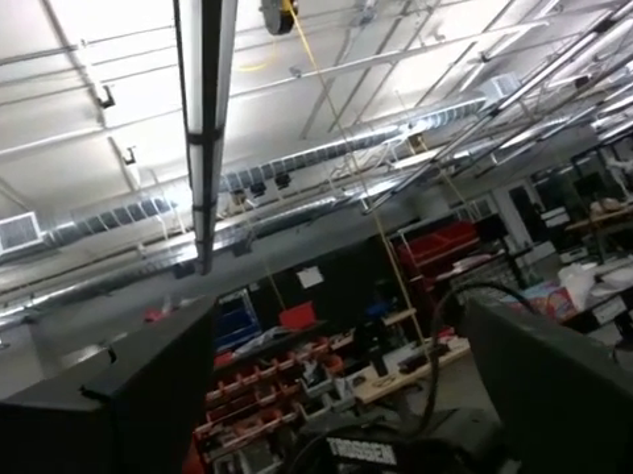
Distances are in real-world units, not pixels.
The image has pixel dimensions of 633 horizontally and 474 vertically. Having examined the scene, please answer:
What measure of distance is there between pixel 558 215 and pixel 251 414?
4666 millimetres

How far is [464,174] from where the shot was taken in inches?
211.97

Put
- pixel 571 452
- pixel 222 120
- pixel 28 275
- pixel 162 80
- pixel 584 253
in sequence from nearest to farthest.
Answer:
pixel 571 452 → pixel 222 120 → pixel 162 80 → pixel 28 275 → pixel 584 253

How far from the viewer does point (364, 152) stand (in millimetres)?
5092

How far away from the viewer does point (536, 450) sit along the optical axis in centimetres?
8.1

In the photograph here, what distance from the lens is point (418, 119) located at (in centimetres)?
484.6

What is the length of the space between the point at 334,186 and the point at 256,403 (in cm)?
327.8

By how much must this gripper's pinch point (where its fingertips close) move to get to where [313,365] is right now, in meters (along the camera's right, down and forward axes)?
(-0.026, 0.682, 2.214)

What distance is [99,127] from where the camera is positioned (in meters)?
3.150

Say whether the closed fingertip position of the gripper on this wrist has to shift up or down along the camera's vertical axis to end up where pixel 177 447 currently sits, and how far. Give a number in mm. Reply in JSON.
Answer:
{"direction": "down", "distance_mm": 21}

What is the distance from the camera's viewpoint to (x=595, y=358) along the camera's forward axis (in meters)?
0.072

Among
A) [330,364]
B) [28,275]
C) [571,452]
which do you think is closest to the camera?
[571,452]

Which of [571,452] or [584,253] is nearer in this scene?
[571,452]

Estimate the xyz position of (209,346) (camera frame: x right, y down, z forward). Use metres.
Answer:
(-0.024, 0.025, 0.095)

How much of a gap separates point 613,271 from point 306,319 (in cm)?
159.9

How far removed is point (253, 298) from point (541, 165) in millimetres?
3957

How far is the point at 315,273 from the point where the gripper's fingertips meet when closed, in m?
4.917

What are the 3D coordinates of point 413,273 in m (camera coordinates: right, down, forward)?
(1.103, 0.415, 4.924)

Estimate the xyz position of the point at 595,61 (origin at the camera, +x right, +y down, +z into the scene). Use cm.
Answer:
(327.5, -207.1, 511.8)

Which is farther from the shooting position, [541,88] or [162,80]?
[541,88]

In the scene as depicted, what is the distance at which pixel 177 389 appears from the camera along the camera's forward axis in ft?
0.256

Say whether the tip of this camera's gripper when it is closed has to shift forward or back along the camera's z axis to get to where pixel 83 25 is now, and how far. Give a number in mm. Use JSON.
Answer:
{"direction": "forward", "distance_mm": 2217}

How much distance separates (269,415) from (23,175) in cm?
279.3

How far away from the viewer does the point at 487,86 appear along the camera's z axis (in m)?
5.093

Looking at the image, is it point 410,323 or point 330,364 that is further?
point 410,323

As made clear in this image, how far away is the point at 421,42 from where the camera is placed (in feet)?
12.470

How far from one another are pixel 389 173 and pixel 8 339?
184.78 inches
